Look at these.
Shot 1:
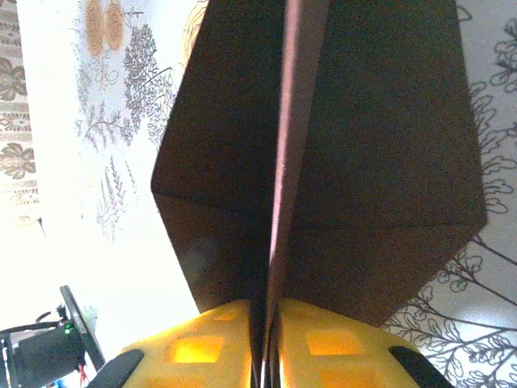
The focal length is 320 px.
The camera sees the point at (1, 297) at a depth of 627 millimetres.
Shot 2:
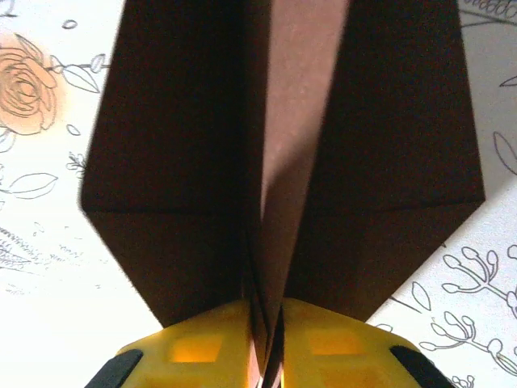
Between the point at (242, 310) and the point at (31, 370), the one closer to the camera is the point at (242, 310).
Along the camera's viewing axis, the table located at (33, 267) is 119 millimetres out.
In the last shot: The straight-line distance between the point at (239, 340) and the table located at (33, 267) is 97 millimetres.
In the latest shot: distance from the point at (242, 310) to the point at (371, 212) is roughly 45 millimetres
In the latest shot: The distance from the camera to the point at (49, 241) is 114 millimetres.
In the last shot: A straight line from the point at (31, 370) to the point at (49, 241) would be 71 millimetres long.
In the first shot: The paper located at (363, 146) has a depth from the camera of 80 millimetres.
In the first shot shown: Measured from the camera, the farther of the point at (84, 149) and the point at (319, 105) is the point at (84, 149).
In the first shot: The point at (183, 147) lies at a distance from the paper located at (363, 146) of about 49 millimetres.
